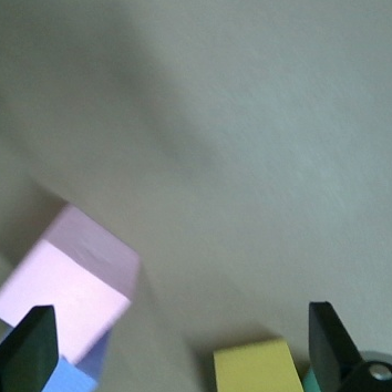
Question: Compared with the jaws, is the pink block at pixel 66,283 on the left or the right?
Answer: Left

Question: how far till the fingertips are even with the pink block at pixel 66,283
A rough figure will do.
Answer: 8 cm

